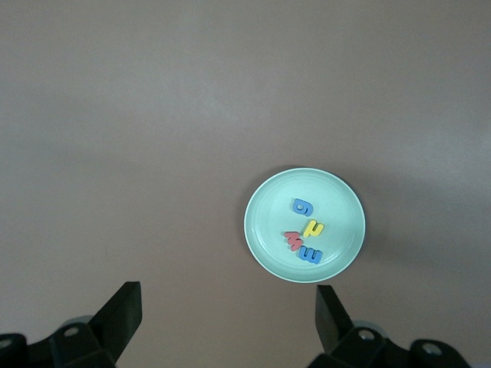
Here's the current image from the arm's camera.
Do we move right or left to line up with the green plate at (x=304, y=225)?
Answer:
That's right.
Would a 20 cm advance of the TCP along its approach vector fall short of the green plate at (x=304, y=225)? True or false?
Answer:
True.
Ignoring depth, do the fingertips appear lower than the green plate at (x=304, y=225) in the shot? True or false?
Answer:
True.
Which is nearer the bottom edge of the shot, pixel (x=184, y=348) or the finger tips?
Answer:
Pixel (x=184, y=348) is nearer the bottom of the shot than the finger tips.
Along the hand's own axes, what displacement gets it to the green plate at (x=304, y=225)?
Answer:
It's 10.9 cm right, 3.6 cm down and 35.1 cm forward.
